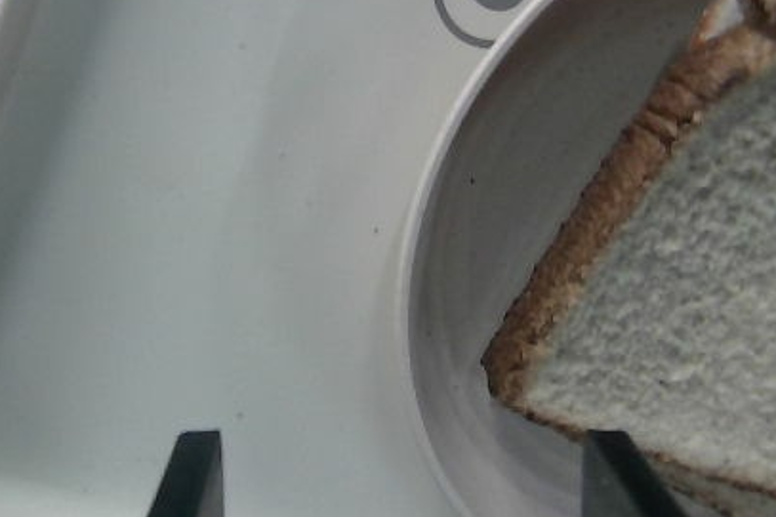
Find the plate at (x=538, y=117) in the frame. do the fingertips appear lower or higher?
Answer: Lower
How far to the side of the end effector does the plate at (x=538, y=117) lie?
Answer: Right 3.9 cm
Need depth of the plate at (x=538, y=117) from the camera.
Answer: About 21.8 cm
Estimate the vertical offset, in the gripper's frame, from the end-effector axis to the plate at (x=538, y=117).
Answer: Up 6.2 cm
